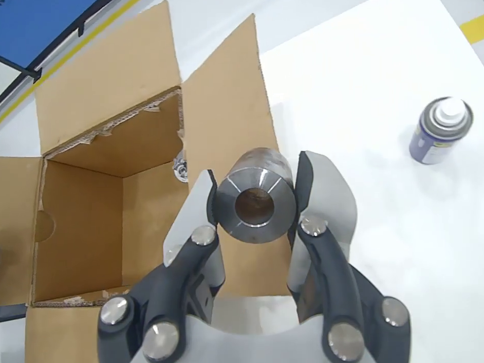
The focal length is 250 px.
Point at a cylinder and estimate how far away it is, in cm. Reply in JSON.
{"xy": [255, 199], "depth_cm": 11.9}
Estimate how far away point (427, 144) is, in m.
0.27
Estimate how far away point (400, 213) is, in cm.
31.7
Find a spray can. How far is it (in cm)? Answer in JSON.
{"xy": [447, 118], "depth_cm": 22.6}
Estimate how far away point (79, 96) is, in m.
0.36
